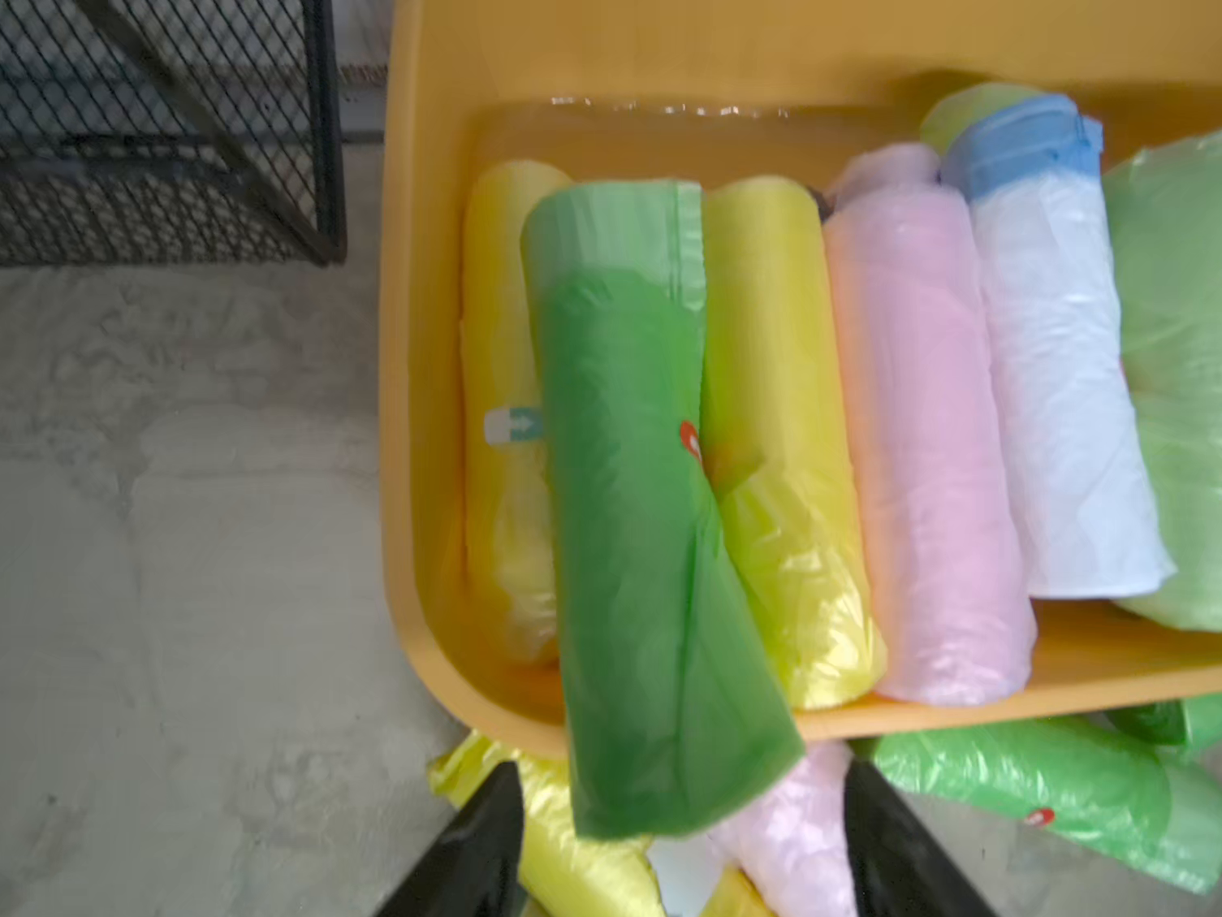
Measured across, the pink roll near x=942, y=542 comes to 42 millimetres.
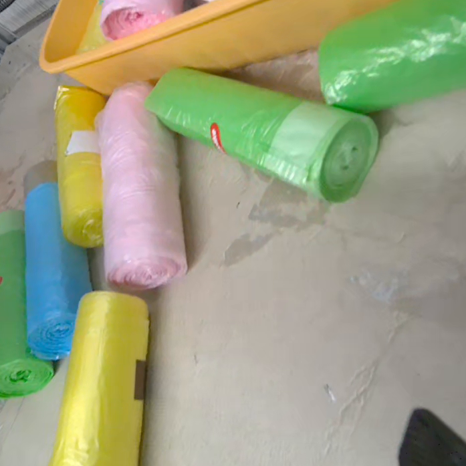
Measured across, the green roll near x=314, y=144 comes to 39 millimetres.
